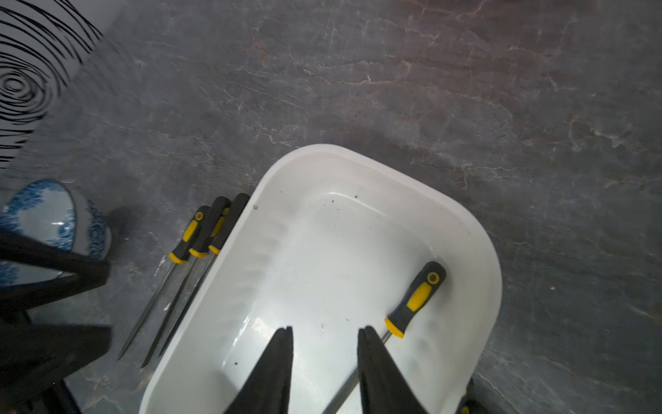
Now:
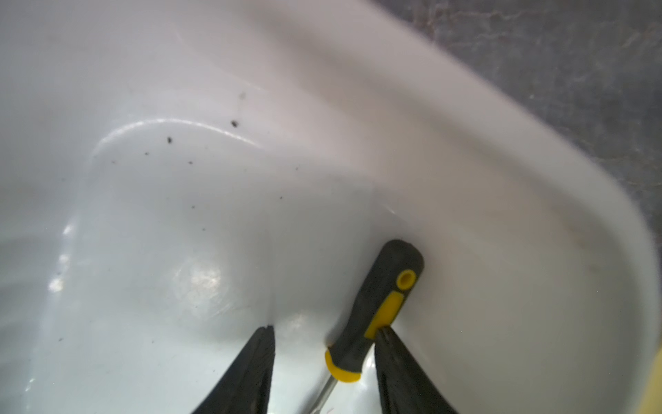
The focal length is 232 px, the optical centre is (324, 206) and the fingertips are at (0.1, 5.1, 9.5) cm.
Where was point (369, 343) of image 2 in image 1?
[411, 313]
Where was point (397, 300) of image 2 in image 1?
[427, 288]
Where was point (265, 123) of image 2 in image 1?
[367, 198]
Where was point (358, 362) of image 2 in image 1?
[404, 326]
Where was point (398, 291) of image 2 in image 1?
[428, 283]
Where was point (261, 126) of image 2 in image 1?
[366, 198]
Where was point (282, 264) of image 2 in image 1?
[368, 260]
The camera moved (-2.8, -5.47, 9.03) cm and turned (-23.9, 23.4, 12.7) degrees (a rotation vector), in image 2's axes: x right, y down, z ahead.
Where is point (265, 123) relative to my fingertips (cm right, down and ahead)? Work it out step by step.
Match in image 1: (367, 198)
Lens distortion: small, but non-square pixels can throw off triangulation
Estimated depth ≈ 8.1 cm
Right of the camera ≈ -2.1 cm
Down from the camera ≈ -2.7 cm
From the fingertips = (right, down, depth) - fingertips = (-2.1, -2.7, 8.1) - (0.1, 5.1, 9.5) = (-2.2, -7.8, -1.4) cm
Between the fingers? no
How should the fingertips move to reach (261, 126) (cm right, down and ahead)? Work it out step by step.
Match in image 1: (366, 198)
Lens distortion: small, but non-square pixels can throw off triangulation
Estimated depth ≈ 8.1 cm
Right of the camera ≈ -2.2 cm
Down from the camera ≈ -2.6 cm
From the fingertips = (right, down, depth) - fingertips = (-2.2, -2.6, 8.1) - (0.1, 5.1, 9.5) = (-2.3, -7.7, -1.4) cm
Between the fingers? no
